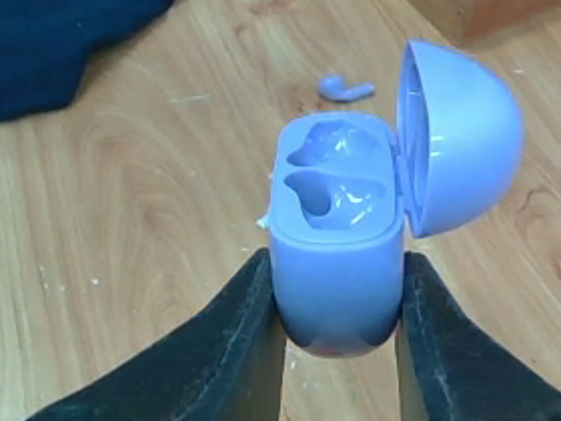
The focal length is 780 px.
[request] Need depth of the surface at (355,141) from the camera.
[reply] 4.9 in
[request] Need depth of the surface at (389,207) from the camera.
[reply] 4.4 in
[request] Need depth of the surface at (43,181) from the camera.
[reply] 16.0 in
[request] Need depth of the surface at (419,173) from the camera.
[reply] 4.3 in
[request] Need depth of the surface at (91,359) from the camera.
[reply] 13.8 in
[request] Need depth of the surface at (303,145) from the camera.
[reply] 5.0 in
